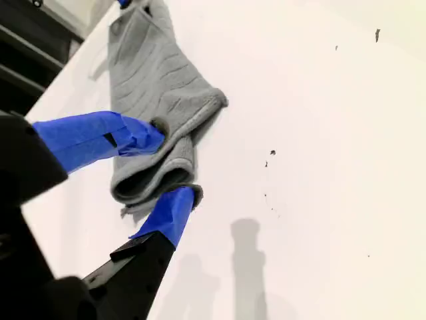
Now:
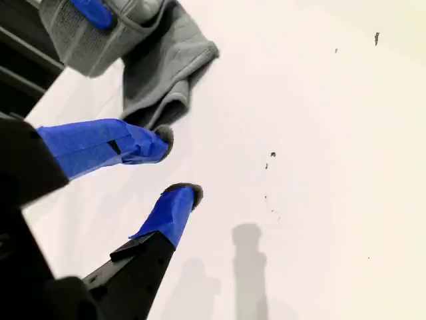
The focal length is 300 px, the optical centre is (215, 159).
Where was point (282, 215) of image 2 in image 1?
[281, 212]
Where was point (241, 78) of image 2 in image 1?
[241, 76]
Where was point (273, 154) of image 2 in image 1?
[273, 152]
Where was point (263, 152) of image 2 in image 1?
[263, 149]
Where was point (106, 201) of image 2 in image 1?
[106, 199]
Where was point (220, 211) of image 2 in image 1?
[219, 208]
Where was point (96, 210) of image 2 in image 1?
[96, 208]
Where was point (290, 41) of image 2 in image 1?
[291, 38]
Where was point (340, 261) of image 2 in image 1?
[339, 258]
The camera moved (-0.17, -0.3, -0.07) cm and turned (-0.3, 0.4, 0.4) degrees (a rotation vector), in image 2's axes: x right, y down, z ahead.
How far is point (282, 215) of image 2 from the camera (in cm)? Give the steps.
Match in image 1: (281, 212)
Lens distortion: small
With the camera's turn undone = (281, 212) rotated by (0.3, -0.4, -0.4) degrees = (279, 210)
Shift in y = 210 - 215 = -5 px, too small to triangulate
Depth ≈ 17.7 cm
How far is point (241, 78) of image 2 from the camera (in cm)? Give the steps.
Match in image 1: (241, 76)
Lens distortion: small
With the camera's turn undone = (241, 76) rotated by (0.3, -0.4, -0.4) degrees = (238, 74)
Shift in y = 74 - 78 = -4 px, too small to triangulate
Depth ≈ 24.7 cm
